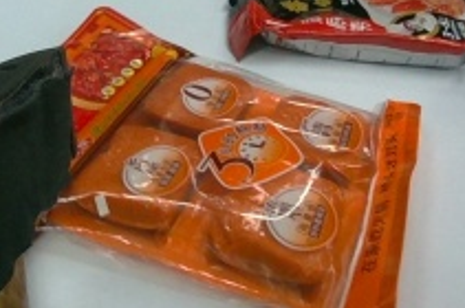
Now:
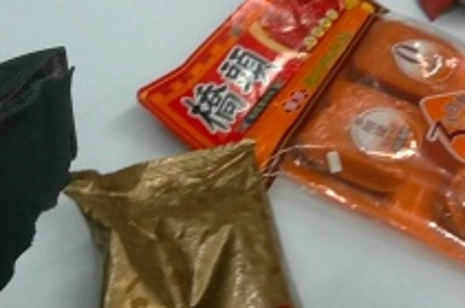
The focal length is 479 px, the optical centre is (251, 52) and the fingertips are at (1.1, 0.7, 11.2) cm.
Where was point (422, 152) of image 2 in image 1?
[191, 184]
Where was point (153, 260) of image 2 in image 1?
out of view
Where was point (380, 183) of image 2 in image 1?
[148, 220]
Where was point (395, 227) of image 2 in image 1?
[161, 264]
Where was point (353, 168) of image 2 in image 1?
[121, 208]
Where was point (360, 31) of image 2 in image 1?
[155, 77]
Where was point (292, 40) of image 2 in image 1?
[89, 92]
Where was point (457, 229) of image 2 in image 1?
[219, 255]
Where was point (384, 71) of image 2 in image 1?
[170, 111]
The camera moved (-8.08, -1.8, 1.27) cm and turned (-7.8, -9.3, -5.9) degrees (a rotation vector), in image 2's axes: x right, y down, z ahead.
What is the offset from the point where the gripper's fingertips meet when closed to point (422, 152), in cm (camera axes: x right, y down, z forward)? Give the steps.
Same point in image 1: (191, 184)
Lens distortion: small
Corrected for the turn = (191, 184) rotated by (7.8, 9.3, 5.9) degrees = (260, 112)
Parallax in x = 260 - 422 = -162 px
Pixels from centre = 260 - 251 = 9 px
Depth = (focal length * move right - pixels from centre * move ahead) / parallax = (479 * (-8.08) - 9 * 1.27) / (-162) = (-3870.32 - 11.43) / (-162) = -3881.75 / (-162) = 24.0 cm
Right of the camera = (x - centre x) * depth / focal length = (422 - 251) * 24.0 / 479 = 8.6 cm
Down from the camera = (y - centre y) * depth / focal length = (152 - 52) * 24.0 / 479 = 5.0 cm
Offset = (right, down, depth) - fingertips = (8.6, 5.0, 24.0) - (1.1, 0.7, 11.2) = (7.5, 4.3, 12.8) cm
Would the fingertips close on that exact spot? no
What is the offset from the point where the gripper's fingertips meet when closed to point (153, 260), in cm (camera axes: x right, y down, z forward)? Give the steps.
Same point in image 1: out of view, so can't triangulate
Depth: about 18.5 cm
Right of the camera = (x - centre x) * depth / focal length = (153 - 251) * 18.5 / 479 = -3.8 cm
Down from the camera = (y - centre y) * depth / focal length = (260 - 52) * 18.5 / 479 = 8.0 cm
Offset = (right, down, depth) - fingertips = (-3.8, 8.0, 18.5) - (1.1, 0.7, 11.2) = (-4.9, 7.3, 7.3) cm
Would the fingertips close on that exact spot? no
